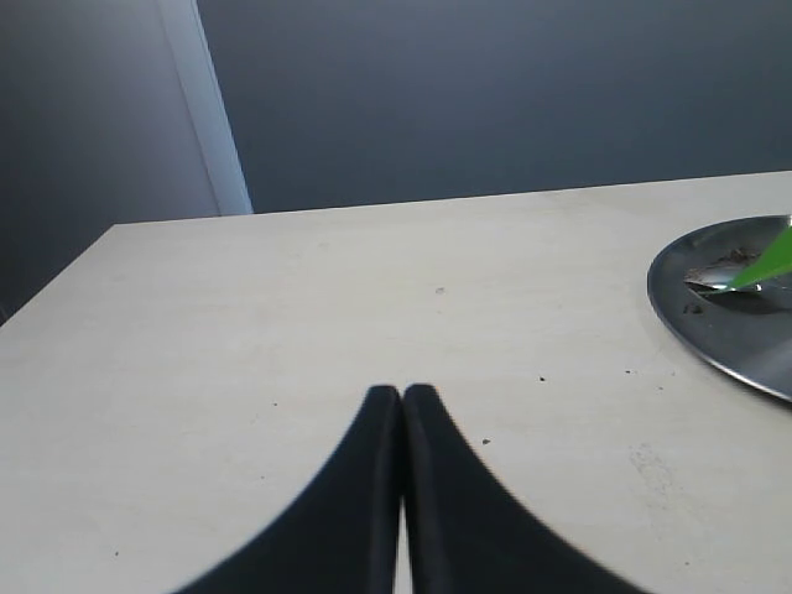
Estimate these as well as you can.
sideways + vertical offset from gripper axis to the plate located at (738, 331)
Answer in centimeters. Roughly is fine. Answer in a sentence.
Shift 24 cm to the right and 12 cm down.
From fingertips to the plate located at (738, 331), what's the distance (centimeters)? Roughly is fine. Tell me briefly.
Roughly 39 cm.
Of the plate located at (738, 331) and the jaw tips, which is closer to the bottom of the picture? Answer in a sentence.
The jaw tips are nearer the bottom of the picture than the plate located at (738, 331).
